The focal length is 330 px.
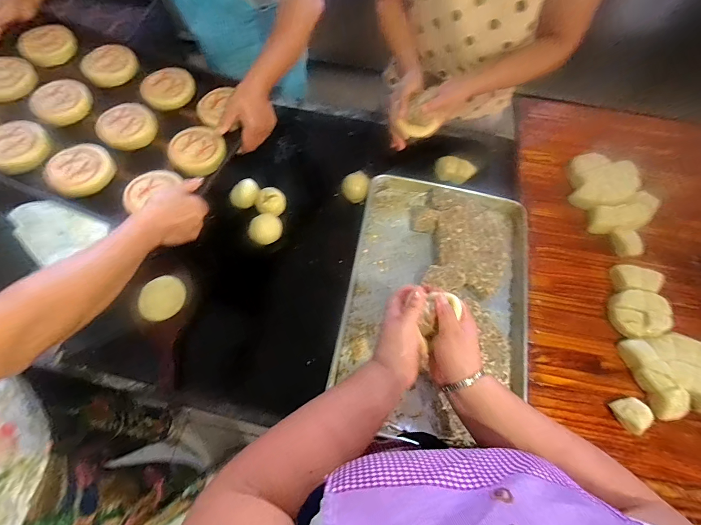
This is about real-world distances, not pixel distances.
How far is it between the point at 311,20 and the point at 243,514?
0.802 m

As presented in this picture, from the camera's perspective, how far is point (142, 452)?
120.6cm

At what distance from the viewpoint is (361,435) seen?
377 millimetres

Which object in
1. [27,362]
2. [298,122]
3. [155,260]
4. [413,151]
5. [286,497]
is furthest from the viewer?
[413,151]

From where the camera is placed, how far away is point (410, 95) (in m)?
0.679

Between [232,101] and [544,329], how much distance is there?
80.6cm

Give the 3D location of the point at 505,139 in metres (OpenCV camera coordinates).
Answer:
(0.474, -0.375, 1.014)

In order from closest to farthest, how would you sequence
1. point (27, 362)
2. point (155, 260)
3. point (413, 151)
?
1. point (27, 362)
2. point (155, 260)
3. point (413, 151)

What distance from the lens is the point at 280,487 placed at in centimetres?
31.0

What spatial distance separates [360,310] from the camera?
764 millimetres

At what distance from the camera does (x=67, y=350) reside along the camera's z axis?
2.405 ft

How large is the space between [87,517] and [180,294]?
17.13 inches

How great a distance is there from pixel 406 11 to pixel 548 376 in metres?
0.847

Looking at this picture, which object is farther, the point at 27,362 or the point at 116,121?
the point at 116,121

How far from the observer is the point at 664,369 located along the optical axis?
672mm

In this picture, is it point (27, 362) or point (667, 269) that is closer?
point (27, 362)

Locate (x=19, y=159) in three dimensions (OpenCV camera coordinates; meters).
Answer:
(-0.595, -0.185, 0.596)

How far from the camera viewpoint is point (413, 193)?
90.4 cm

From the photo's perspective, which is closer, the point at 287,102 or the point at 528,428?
the point at 528,428

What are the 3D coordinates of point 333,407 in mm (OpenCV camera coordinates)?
(-19, 163, 372)

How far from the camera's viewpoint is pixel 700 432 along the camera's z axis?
663 millimetres

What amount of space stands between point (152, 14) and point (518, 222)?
4.351ft

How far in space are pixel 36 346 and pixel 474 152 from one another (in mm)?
1047
